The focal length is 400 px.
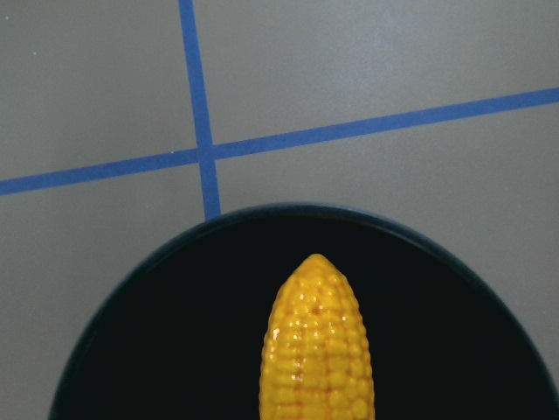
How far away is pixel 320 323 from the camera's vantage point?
133mm

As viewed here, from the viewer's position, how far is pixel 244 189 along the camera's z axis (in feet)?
0.802

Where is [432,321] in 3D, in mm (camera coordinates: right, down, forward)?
(69, 51, 183)

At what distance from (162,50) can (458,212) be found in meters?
0.217

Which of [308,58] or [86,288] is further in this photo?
[308,58]

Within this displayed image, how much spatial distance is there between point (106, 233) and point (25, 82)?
0.126 meters

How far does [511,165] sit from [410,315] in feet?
0.395

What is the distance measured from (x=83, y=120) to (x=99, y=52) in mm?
51

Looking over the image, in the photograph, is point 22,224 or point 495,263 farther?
point 22,224

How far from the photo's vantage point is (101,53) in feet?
0.904

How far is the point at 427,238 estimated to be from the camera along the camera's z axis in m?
0.224

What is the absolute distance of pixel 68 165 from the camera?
0.255 m

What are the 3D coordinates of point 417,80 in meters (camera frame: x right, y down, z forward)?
(0.087, -0.081, 0.257)

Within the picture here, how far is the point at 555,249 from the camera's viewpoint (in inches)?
8.86

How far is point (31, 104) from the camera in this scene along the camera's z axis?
10.58 inches

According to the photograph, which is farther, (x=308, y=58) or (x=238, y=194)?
(x=308, y=58)

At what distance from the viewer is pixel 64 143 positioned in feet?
0.852

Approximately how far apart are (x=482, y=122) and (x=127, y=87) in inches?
8.99

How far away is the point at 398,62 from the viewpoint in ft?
0.855

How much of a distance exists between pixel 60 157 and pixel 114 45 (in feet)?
0.284

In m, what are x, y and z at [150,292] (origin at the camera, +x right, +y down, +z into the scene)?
(-0.053, 0.034, 0.165)
